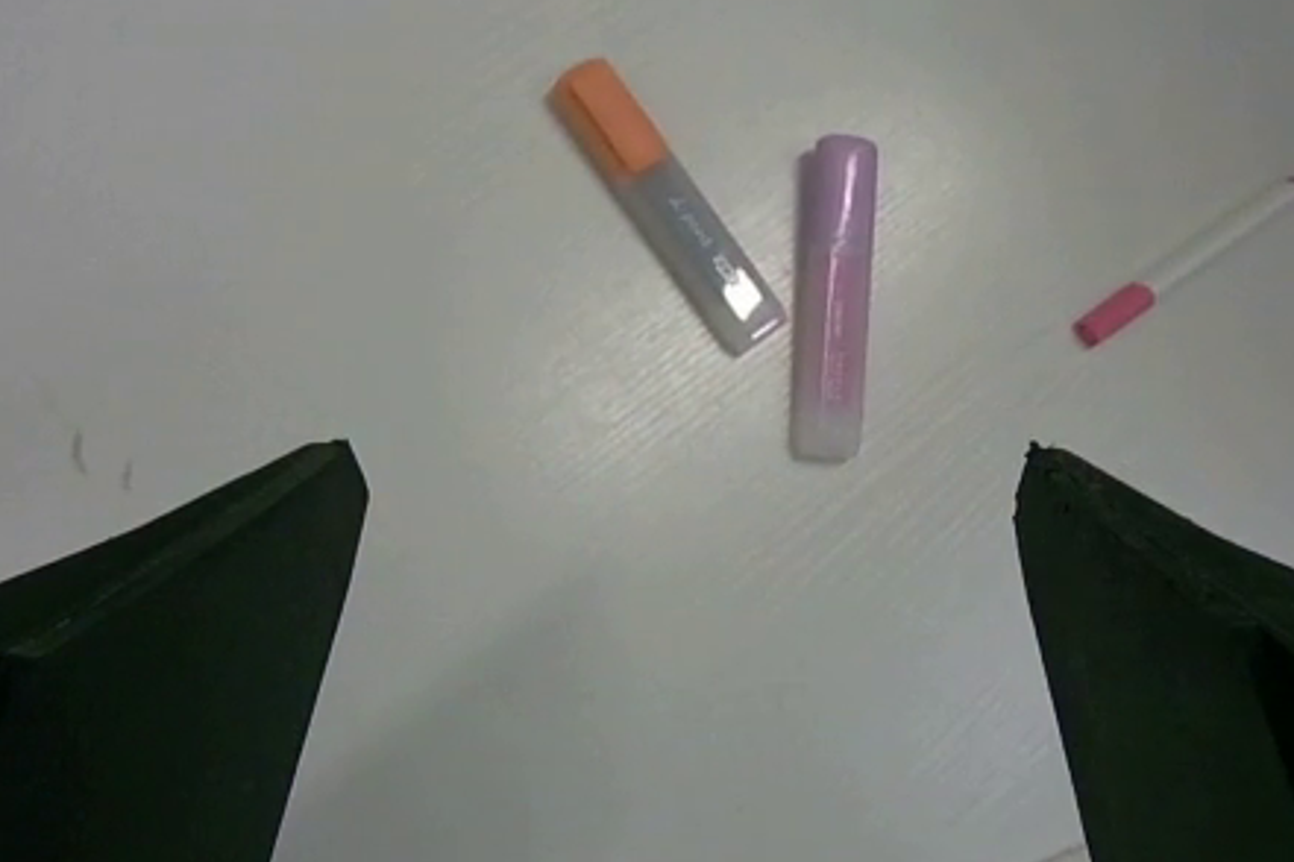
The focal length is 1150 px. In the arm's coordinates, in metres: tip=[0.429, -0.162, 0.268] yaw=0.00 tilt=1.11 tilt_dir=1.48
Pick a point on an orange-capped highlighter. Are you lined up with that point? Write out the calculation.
Orange-capped highlighter: pixel (605, 115)
Spot straight below the gripper: (567, 553)
Offset right in the image ~ 0.009 m
Offset up in the image ~ 0.152 m
Image right, in the arm's axes = (cos(yaw), sin(yaw)) = (cos(0.00), sin(0.00)) = (1.000, 0.000)
Image up, in the arm's axes = (-sin(yaw), cos(yaw)) = (0.000, 1.000)
Move = offset right * image right + offset up * image up = 0.009 * (1.000, 0.000) + 0.152 * (0.000, 1.000) = (0.009, 0.152) m
Goal = tip + move = (0.429, -0.162) + (0.009, 0.152) = (0.438, -0.010) m
Distance to move = sqrt(0.009**2 + 0.152**2) = 0.152 m
Lined up (within 0.02 m)? 0.152 >= 0.02, so no
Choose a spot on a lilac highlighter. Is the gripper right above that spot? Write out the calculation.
Lilac highlighter: pixel (840, 168)
Spot straight below the gripper: (567, 553)
Offset right in the image ~ 0.094 m
Offset up in the image ~ 0.137 m
Image right, in the arm's axes = (cos(yaw), sin(yaw)) = (cos(0.00), sin(0.00)) = (1.000, 0.000)
Image up, in the arm's axes = (-sin(yaw), cos(yaw)) = (0.000, 1.000)
Move = offset right * image right + offset up * image up = 0.094 * (1.000, 0.000) + 0.137 * (0.000, 1.000) = (0.094, 0.137) m
Goal = tip + move = (0.429, -0.162) + (0.094, 0.137) = (0.523, -0.025) m
Distance to move = sqrt(0.094**2 + 0.137**2) = 0.166 m
Lined up (within 0.02 m)? 0.166 >= 0.02, so no
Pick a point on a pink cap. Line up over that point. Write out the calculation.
Pink cap: pixel (1134, 300)
Spot straight below the gripper: (567, 553)
Offset right in the image ~ 0.218 m
Offset up in the image ~ 0.098 m
Image right, in the arm's axes = (cos(yaw), sin(yaw)) = (cos(0.00), sin(0.00)) = (1.000, 0.000)
Image up, in the arm's axes = (-sin(yaw), cos(yaw)) = (0.000, 1.000)
Move = offset right * image right + offset up * image up = 0.218 * (1.000, 0.000) + 0.098 * (0.000, 1.000) = (0.218, 0.098) m
Goal = tip + move = (0.429, -0.162) + (0.218, 0.098) = (0.647, -0.064) m
Distance to move = sqrt(0.218**2 + 0.098**2) = 0.239 m
Already lined up (within 0.02 m)? 0.239 >= 0.02, so no
